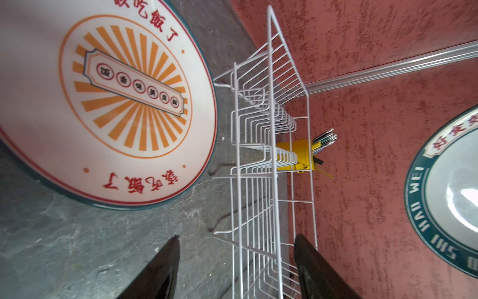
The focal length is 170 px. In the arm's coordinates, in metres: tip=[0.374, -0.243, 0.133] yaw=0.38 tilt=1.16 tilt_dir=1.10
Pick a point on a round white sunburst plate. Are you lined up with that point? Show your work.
Round white sunburst plate: at (108, 113)
Going straight down, the gripper lands at: (118, 222)
Error right in the image ≈ -0.025 m
Error up in the image ≈ 0.086 m
Image right, in the arm's axes = (cos(yaw), sin(yaw)) = (cos(0.38), sin(0.38)) = (0.929, 0.371)
Image up, in the arm's axes = (-sin(yaw), cos(yaw)) = (-0.371, 0.929)
Move = error right × image right + error up × image up = -0.025 × (0.929, 0.371) + 0.086 × (-0.371, 0.929) = (-0.055, 0.071) m
Target = tip + move = (0.374, -0.243) + (-0.055, 0.071) = (0.319, -0.172) m
Distance to move = √((-0.055)² + 0.071²) = 0.090 m
Lined up (within 0.02 m)? 0.090 ≥ 0.02, so no
